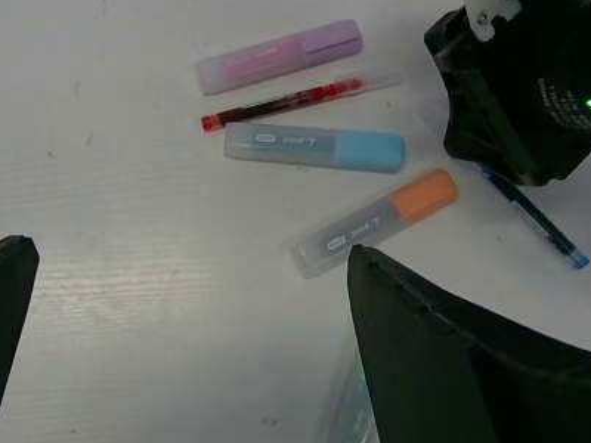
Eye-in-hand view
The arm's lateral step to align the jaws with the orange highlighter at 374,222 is 4.2 in right.
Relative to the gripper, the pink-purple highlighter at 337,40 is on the right.
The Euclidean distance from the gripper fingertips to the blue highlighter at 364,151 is 9.9 in.
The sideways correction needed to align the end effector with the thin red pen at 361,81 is 4.2 in right.
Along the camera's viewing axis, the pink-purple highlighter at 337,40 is 15.5 in out.
